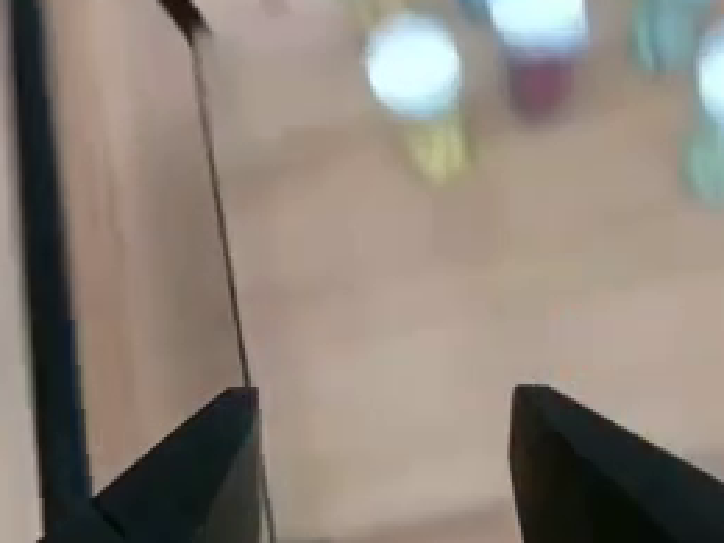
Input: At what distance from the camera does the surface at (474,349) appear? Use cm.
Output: 29.8 centimetres
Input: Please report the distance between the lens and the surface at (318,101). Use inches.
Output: 13.1 inches
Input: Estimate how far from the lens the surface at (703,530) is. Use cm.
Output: 7.1 centimetres
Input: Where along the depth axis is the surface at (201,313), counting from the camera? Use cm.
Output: 36.9 centimetres
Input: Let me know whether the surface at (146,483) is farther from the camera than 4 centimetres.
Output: Yes
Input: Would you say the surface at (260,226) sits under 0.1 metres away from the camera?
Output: No
